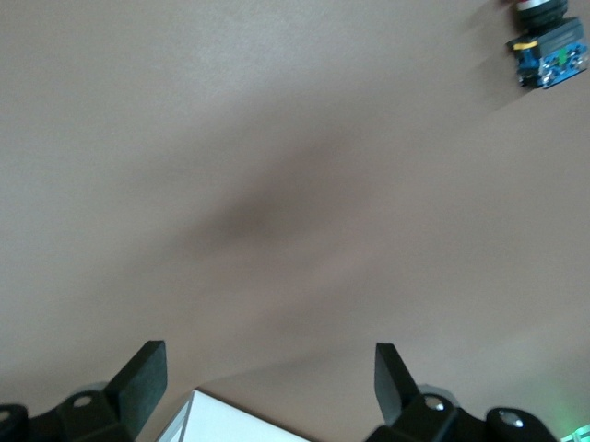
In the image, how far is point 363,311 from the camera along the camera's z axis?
370 mm

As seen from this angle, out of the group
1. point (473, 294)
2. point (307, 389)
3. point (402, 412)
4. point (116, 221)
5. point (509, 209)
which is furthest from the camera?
point (307, 389)

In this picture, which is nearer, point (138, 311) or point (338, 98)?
point (338, 98)

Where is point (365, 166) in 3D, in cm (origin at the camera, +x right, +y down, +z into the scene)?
(6.0, -4.9, 31.2)

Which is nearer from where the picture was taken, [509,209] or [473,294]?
[509,209]

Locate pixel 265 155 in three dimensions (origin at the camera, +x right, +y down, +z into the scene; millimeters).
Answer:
(-27, -57, 303)

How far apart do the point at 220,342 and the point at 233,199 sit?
0.518 feet

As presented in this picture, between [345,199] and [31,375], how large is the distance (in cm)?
37.2

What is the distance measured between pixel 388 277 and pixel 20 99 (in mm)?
350

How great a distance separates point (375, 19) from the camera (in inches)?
10.62

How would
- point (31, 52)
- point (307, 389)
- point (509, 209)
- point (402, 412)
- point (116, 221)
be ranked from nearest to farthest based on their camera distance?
point (402, 412), point (31, 52), point (116, 221), point (509, 209), point (307, 389)

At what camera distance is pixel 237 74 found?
277 millimetres

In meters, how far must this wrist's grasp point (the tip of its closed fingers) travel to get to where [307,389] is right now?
0.276

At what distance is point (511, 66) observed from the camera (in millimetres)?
289

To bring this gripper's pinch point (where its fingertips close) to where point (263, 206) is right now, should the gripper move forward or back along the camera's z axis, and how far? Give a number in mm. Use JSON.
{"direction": "forward", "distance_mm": 156}

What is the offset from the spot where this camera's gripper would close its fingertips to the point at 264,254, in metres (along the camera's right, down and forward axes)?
(-0.020, -0.029, 0.174)

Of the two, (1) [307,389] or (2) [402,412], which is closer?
(2) [402,412]

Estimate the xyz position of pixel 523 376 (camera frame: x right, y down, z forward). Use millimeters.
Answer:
(269, 184, 421)

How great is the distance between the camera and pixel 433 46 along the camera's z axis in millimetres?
280

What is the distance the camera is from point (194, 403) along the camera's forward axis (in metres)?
0.372

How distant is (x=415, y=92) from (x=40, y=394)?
0.482 meters

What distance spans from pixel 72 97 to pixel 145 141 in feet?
0.201

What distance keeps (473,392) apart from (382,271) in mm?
215

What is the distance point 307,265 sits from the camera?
345 millimetres

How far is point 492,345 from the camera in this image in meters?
0.400

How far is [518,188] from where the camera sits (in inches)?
12.99

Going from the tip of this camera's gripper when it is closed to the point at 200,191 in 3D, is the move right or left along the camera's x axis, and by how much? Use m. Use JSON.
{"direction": "left", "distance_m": 0.073}
